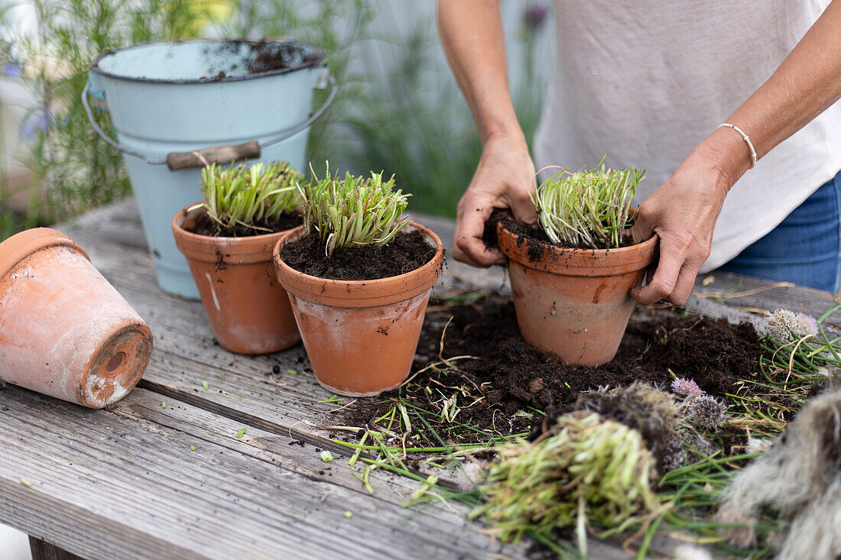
Along the camera's viewing axis, the wooden bucket handle grip near (212, 156) is 899 mm out.
The depth offset of the light blue enamel bucket near (200, 121) relative to the pot with chive clump near (365, 307) is 191 mm.
From the look of it, the surface at (106, 445) is 685 mm from the camera.
Relative to the camera, the terracotta pot near (360, 322) sits at a depth of 728 mm.
